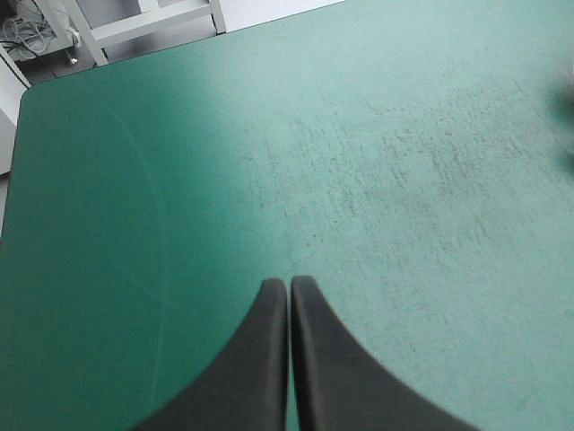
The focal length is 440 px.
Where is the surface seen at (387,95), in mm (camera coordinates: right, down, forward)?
(142, -135, 612)

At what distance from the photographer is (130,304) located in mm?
484

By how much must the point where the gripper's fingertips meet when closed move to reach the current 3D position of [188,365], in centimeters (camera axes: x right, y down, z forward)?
(-9.4, 13.7, 31.7)

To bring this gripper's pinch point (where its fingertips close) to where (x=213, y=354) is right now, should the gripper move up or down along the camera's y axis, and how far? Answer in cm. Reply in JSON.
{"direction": "down", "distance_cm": 12.7}

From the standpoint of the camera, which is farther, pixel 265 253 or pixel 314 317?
pixel 265 253

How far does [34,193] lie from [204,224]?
25.2 centimetres

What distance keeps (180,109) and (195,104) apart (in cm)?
2.2

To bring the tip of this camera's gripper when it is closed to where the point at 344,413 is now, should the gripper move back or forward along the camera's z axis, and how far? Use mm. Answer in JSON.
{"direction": "back", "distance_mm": 59}

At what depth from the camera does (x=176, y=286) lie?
0.489m

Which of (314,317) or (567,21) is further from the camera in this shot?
(567,21)

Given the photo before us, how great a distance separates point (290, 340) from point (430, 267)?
38.4cm

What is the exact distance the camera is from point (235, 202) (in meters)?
0.543

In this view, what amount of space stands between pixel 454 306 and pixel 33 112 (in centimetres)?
66.3

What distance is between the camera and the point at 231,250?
505 millimetres

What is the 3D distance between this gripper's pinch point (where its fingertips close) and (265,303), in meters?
0.022

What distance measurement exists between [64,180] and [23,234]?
8.7cm

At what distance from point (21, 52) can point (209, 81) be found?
6.584 ft

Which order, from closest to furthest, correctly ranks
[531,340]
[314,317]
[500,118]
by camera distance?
[314,317], [531,340], [500,118]

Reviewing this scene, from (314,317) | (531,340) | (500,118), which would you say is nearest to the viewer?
(314,317)

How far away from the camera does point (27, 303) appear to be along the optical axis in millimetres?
504

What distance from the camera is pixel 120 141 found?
0.635 metres

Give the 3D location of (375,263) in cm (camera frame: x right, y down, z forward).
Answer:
(9.7, 7.4, 47.0)

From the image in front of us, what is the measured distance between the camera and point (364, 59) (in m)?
0.662

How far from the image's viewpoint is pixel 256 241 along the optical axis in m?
0.507

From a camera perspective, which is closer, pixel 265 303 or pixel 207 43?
pixel 265 303

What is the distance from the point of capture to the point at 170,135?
0.628 metres

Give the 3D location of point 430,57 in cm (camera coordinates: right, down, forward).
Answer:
(21.1, -19.7, 64.3)
